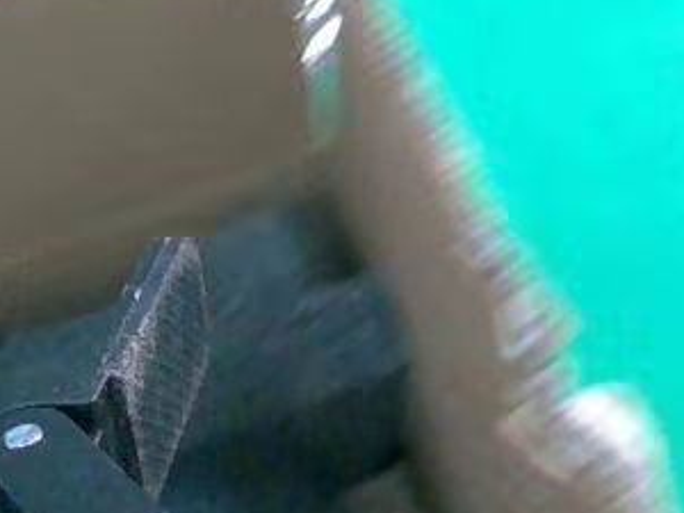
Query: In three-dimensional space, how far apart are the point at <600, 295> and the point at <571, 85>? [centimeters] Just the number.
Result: 10.4
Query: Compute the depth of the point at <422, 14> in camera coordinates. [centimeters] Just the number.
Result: 47.2
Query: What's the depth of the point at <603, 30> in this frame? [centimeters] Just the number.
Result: 47.3
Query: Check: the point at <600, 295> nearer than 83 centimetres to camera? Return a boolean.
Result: true
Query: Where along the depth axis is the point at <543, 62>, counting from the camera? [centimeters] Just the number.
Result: 46.7
